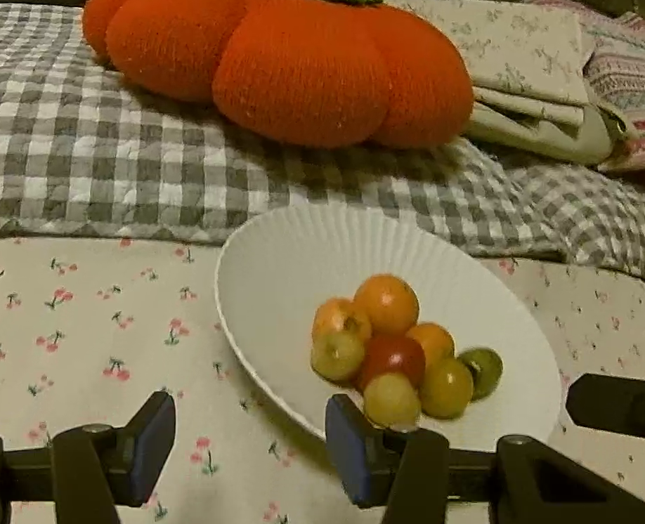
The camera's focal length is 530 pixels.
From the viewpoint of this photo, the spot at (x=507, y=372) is 30.2 cm away.
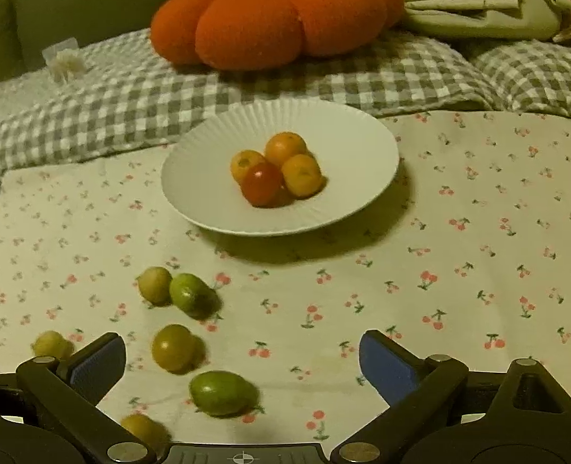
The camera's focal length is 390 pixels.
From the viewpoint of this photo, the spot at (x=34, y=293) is 31.3 cm away.
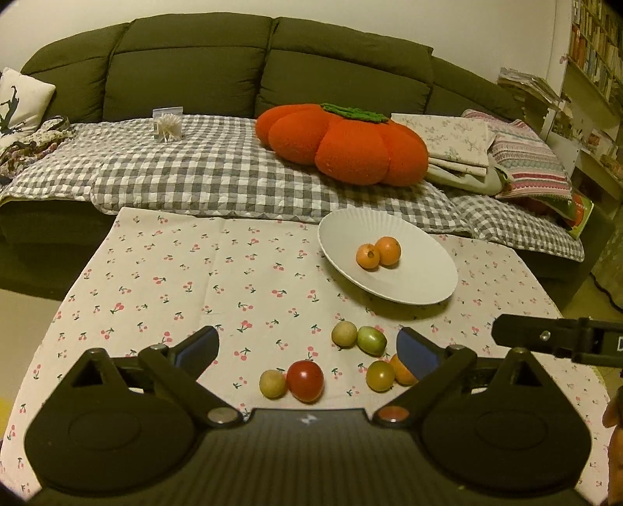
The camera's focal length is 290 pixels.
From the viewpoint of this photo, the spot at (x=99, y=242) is 44.1 cm away.
